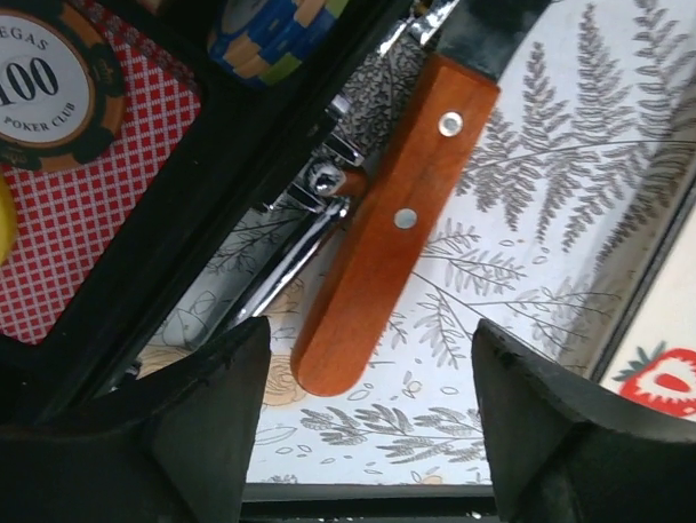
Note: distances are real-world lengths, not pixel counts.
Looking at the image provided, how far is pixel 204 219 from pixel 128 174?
0.026 m

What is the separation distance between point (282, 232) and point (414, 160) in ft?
0.162

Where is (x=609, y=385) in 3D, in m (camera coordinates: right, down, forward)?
(0.118, 0.056, 0.214)

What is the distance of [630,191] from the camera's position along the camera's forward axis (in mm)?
171

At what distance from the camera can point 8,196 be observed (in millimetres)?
119

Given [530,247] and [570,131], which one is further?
[530,247]

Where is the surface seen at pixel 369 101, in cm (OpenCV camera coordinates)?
(0.7, -4.7, 14.5)

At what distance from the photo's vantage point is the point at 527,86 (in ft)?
0.486

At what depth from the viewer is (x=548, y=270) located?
184 mm

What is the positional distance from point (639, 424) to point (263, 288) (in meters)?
0.117

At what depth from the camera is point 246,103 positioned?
0.107 metres

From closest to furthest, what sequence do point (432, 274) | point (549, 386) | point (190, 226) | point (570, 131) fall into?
point (549, 386) < point (190, 226) < point (570, 131) < point (432, 274)

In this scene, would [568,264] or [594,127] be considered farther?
[568,264]

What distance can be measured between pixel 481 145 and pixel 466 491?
181 mm

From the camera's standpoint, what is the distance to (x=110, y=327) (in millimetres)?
122

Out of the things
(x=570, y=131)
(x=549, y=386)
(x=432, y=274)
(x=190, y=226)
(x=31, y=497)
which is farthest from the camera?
(x=432, y=274)

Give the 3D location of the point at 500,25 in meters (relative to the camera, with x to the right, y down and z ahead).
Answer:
(0.043, -0.066, 0.135)

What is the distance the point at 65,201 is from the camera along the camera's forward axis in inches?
4.85

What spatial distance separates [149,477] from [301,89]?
76 millimetres

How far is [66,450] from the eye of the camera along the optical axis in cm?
5.2

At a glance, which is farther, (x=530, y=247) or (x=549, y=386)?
(x=530, y=247)

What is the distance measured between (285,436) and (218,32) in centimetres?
16.1

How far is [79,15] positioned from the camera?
0.104m
